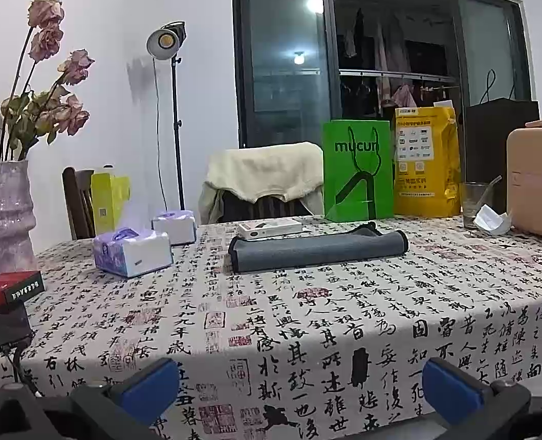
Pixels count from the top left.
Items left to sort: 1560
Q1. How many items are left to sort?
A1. There are 1560 items left to sort.

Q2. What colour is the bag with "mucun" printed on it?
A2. The bag is bright green.

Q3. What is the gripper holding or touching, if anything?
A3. Nothing

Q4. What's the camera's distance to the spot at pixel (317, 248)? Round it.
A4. That's 0.6 metres.

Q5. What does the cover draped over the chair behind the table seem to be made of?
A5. Soft fabric

